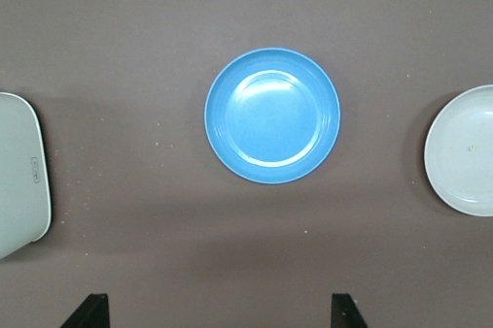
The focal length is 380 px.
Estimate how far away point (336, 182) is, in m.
0.59
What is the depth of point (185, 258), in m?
0.61
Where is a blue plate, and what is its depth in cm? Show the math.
Pixel: (273, 102)
Opposite edges: (204, 115), (339, 115)
Size in the image = 339 - 204 = 135 px
Physical size ≈ 19.9 cm
Depth = focal length × physical size / size in the image = 380 × 19.9 / 135 = 56.0 cm
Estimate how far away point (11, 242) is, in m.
0.49
